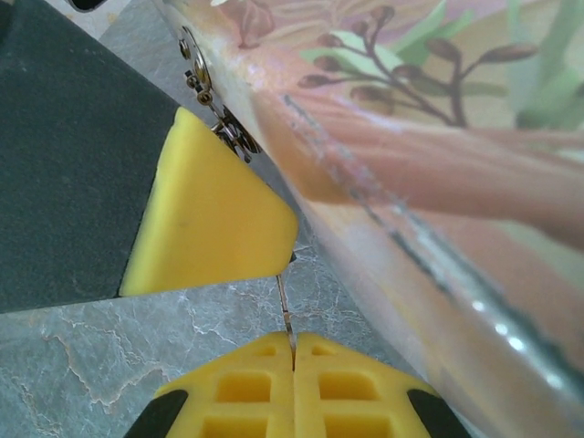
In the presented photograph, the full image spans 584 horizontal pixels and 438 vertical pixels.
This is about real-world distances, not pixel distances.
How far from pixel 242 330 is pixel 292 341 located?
0.384 feet

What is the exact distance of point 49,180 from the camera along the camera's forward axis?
2.31 inches

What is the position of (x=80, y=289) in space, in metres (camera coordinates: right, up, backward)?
(-0.036, -0.012, -0.059)

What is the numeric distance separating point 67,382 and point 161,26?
396 millimetres

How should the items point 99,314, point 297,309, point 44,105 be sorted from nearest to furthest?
point 44,105
point 297,309
point 99,314

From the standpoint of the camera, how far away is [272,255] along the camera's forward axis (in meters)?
0.082

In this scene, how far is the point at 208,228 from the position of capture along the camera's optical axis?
0.068 metres

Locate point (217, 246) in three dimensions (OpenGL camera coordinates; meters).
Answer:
(-0.015, -0.006, -0.070)

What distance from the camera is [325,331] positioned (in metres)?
0.170

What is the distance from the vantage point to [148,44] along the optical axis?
430 mm

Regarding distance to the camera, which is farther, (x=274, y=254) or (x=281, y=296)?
(x=281, y=296)

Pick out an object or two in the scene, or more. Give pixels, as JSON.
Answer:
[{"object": "key", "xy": [286, 315]}]

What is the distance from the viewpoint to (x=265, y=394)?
0.073m

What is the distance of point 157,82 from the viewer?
37.3 centimetres

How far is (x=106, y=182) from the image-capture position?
0.061m

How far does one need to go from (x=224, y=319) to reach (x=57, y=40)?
16.6 centimetres

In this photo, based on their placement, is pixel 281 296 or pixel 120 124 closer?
pixel 120 124
